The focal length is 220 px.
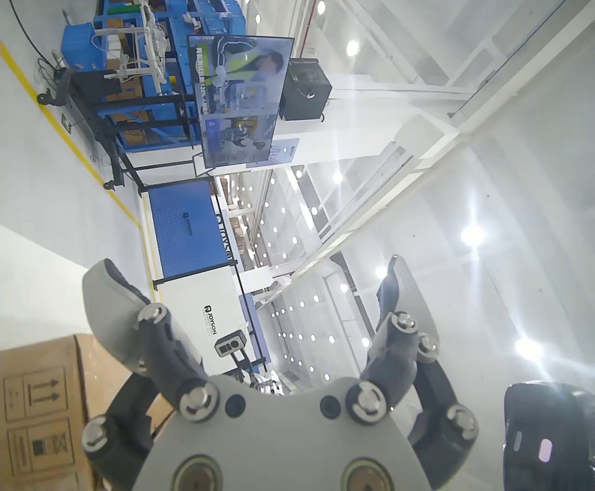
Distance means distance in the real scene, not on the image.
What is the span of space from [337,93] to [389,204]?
295.3 cm

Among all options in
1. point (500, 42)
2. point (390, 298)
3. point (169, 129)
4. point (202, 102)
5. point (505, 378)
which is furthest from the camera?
point (505, 378)

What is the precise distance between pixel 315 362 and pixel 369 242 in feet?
13.910

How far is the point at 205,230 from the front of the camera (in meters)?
3.314

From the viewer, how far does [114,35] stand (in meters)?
2.082

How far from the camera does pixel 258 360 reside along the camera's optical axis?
9.381ft

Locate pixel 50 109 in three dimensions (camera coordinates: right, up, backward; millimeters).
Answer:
(-1691, 1008, -1438)

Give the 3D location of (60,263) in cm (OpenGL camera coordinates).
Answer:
(-42.1, -2.7, -39.3)

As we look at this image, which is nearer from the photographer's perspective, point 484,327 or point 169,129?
point 169,129

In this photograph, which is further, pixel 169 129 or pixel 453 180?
pixel 453 180

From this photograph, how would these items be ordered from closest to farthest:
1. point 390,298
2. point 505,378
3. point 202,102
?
point 390,298
point 202,102
point 505,378

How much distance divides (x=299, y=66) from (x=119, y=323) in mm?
4078

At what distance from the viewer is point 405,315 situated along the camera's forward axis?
0.082 metres

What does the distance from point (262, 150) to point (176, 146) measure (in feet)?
3.849

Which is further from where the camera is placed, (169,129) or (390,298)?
(169,129)

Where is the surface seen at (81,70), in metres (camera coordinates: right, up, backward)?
(-1.547, 1.362, -1.523)

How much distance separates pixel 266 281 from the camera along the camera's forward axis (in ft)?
20.652

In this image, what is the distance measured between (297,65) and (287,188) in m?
3.191

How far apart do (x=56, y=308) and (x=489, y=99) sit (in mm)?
5604

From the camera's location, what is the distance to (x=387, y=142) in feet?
14.122

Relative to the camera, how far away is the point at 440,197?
4.600m

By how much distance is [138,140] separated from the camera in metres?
2.586

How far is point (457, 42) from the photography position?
3.311m
